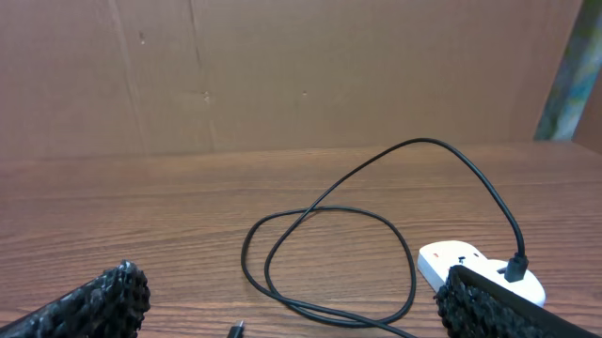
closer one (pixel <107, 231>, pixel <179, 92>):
pixel <107, 231>
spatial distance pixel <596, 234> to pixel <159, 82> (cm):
72
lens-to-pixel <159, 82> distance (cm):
58
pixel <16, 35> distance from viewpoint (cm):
55
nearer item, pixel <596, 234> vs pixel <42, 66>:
pixel <596, 234>
